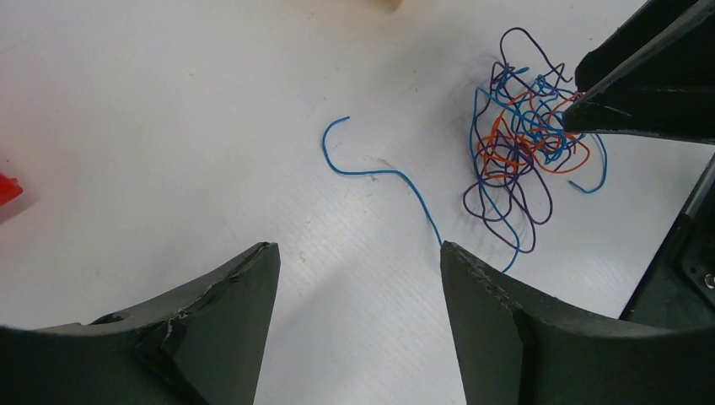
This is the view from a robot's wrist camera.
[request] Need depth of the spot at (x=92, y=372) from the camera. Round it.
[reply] Roughly 5 centimeters.
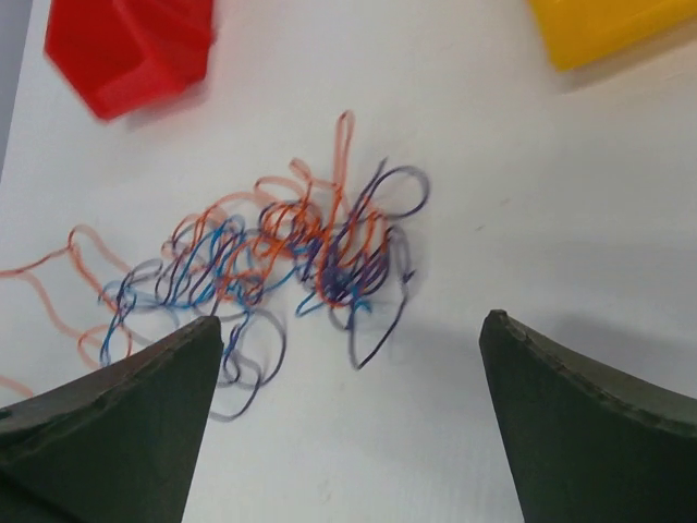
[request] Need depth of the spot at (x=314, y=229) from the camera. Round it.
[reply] Roughly 29 centimeters.
